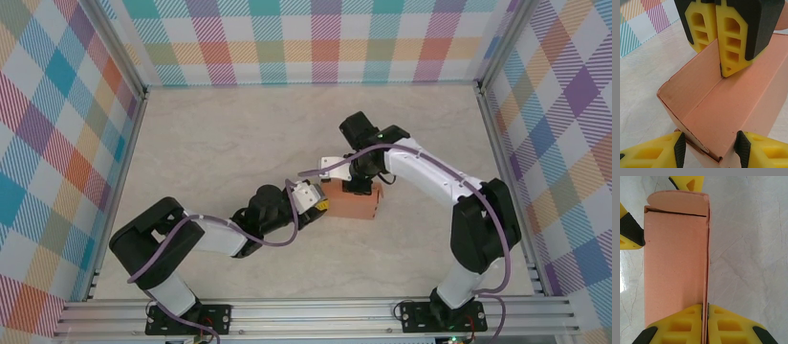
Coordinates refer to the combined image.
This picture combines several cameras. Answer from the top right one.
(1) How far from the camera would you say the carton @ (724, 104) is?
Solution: About 10.3 centimeters.
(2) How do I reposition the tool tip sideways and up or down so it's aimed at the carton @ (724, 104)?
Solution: 0.9 centimeters to the right, 1.6 centimeters up.
